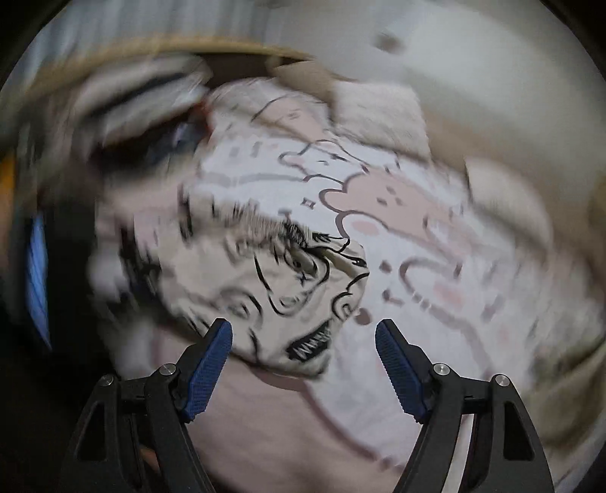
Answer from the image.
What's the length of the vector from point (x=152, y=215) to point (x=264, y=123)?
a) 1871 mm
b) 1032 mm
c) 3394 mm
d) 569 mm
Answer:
d
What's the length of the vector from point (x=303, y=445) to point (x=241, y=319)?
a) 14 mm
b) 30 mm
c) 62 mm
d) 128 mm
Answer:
d
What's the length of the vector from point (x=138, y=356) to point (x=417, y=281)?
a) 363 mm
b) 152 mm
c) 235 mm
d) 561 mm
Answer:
a
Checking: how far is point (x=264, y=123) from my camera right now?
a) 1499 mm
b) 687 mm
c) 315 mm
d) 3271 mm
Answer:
b
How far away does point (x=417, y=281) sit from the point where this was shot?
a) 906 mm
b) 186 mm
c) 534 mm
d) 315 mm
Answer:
d
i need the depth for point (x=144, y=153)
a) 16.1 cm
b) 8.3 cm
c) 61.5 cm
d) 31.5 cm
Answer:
d
